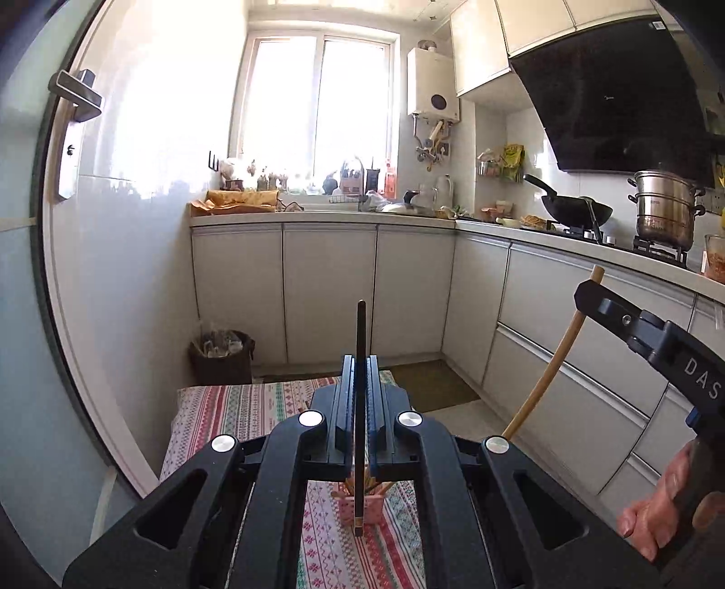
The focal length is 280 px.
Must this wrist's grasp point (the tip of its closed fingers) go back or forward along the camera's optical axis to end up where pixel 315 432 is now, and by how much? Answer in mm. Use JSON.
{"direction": "back", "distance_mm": 57}

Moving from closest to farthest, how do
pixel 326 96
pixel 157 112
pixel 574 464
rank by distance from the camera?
pixel 157 112 → pixel 574 464 → pixel 326 96

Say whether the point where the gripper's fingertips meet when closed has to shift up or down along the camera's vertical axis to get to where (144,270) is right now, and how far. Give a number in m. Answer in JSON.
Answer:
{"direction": "up", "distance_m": 0.107}

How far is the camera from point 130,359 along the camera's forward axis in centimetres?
48.5

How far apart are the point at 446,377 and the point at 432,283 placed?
481 millimetres

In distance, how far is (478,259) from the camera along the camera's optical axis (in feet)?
3.648

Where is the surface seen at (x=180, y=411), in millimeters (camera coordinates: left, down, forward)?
(447, 283, 539)

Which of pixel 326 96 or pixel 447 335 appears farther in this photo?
pixel 326 96

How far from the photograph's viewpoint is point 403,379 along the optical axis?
4.294 ft

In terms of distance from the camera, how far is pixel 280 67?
1.349 m

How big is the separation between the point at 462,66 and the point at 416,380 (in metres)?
1.787

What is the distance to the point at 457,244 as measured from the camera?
1.257 m

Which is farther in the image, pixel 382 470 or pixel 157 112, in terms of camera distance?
pixel 157 112

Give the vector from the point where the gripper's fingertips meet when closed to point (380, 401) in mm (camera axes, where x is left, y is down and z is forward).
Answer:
(-6, 0, -41)

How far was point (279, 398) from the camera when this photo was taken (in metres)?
0.663

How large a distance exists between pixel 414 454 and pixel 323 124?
1904 millimetres

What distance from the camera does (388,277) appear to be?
4.078 ft

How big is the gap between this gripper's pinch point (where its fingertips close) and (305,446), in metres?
0.064

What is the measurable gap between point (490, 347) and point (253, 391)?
89.7cm

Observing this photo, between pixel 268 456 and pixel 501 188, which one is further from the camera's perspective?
pixel 501 188

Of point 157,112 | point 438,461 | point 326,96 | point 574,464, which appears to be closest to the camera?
point 438,461

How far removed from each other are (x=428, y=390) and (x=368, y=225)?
2.608 feet

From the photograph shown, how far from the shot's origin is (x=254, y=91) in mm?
1369

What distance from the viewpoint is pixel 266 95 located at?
1399 millimetres

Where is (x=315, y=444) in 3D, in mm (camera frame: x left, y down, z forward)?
(14, 42, 72)

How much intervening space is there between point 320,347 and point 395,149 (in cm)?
127.5

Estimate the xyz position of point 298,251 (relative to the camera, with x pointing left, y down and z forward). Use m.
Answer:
(0.258, -0.183, 1.110)
